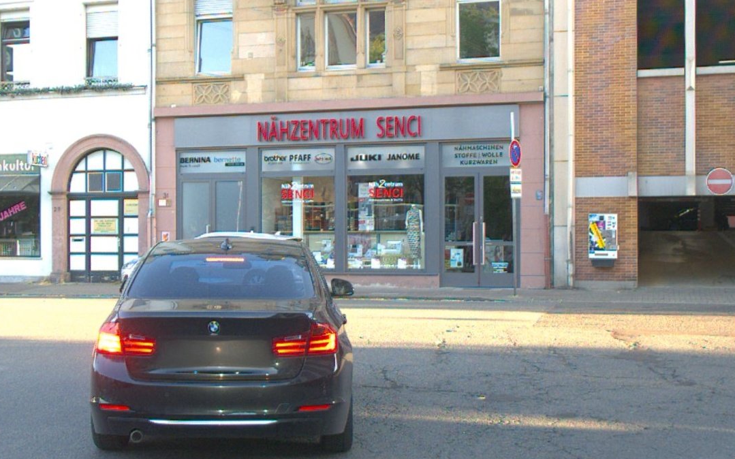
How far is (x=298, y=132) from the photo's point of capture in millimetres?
28856

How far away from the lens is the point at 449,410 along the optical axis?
30.1ft

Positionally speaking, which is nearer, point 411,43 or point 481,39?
point 411,43

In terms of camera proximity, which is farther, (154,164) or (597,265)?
(154,164)

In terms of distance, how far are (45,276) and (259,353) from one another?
25.6m

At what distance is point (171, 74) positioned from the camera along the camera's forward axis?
2993 centimetres

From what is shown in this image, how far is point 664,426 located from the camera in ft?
28.3

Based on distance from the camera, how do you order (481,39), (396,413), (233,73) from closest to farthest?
(396,413), (233,73), (481,39)

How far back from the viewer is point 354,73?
28615 mm

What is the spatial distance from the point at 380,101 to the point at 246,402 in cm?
2196

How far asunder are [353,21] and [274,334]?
28612 mm

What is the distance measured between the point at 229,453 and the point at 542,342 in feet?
23.3

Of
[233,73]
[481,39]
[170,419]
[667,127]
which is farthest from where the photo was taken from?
[481,39]

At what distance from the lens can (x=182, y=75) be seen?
29855mm

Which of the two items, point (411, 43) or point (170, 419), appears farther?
point (411, 43)

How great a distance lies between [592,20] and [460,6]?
10.9 ft

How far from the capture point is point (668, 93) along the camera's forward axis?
2685 centimetres

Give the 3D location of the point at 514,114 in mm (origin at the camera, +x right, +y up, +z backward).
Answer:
(3358, 2510, -25510)

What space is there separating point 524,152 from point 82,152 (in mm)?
12321

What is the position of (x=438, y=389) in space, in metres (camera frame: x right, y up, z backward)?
(0.65, -1.40, -10.13)

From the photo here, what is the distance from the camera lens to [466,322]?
16.4 metres

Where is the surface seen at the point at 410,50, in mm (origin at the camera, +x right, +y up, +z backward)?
(1088, 4353, -28239)

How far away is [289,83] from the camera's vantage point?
2907cm
